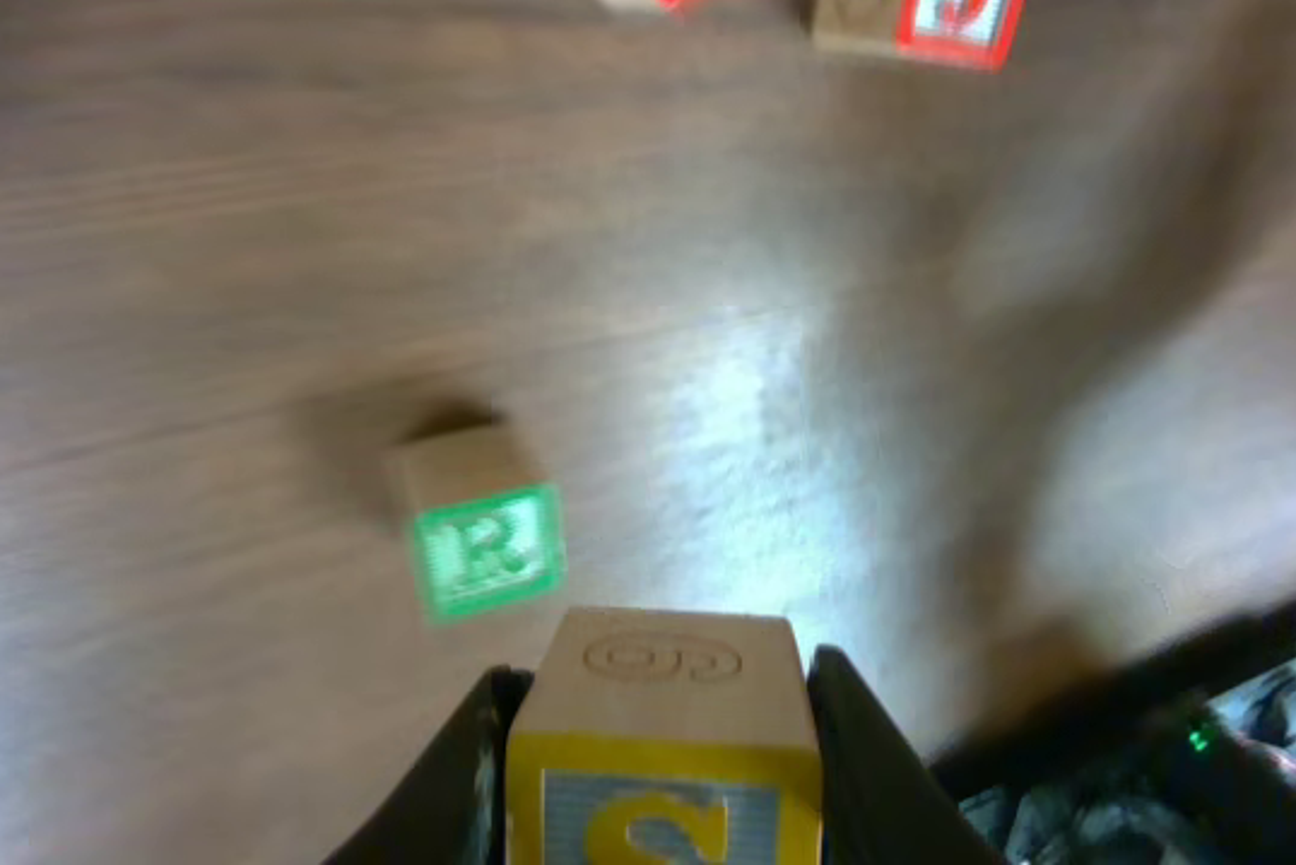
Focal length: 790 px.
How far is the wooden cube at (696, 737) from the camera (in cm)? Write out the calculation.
Real span ≈ 2.8 cm
Edge pixels: (511, 737), (815, 737)
Span in pixels = 815 - 511 = 304 px
Depth = focal length × real span / span in pixels = 790 × 2.8 / 304 = 7.3 cm
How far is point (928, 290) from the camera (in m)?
0.229
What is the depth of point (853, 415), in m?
0.240
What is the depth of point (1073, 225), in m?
0.238
